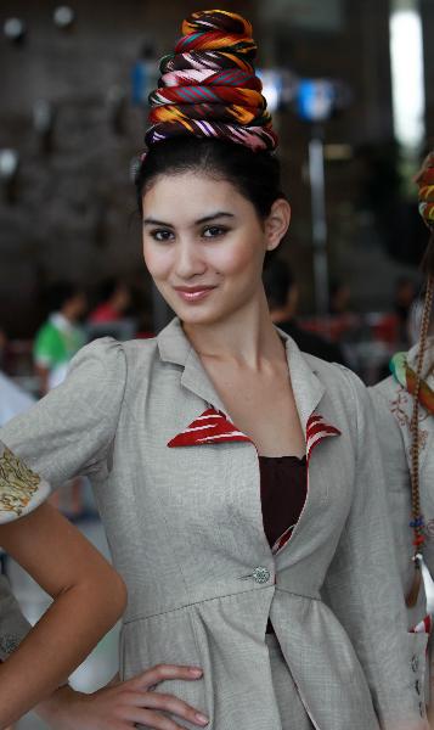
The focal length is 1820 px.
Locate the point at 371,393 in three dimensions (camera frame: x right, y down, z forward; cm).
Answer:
(28, 5, 327)

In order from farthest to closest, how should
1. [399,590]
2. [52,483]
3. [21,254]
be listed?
1. [21,254]
2. [399,590]
3. [52,483]

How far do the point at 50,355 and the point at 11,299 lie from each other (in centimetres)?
1076

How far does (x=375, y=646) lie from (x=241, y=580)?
1.19ft

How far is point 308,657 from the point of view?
2.43 metres

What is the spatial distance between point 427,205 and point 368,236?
22426mm

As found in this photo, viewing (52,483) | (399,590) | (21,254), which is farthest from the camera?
(21,254)

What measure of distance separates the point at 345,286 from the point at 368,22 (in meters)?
3.85

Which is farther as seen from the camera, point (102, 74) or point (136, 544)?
point (102, 74)

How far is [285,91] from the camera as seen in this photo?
74.1 feet

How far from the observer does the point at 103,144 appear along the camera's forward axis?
22992 mm

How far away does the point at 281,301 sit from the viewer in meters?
7.06

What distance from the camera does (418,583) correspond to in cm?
311

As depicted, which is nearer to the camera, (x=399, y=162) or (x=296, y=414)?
(x=296, y=414)

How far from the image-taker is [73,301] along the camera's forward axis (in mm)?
13482

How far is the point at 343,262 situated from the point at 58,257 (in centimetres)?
451

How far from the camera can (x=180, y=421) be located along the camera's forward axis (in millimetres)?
2476

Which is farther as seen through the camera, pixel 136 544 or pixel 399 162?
pixel 399 162

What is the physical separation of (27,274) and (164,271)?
2044 centimetres

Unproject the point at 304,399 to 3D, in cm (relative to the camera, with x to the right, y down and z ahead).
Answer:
(13, 5, 266)

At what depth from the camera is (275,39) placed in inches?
977

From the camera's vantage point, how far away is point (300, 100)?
925 inches

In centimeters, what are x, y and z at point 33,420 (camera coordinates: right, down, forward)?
(-24, 7, 235)
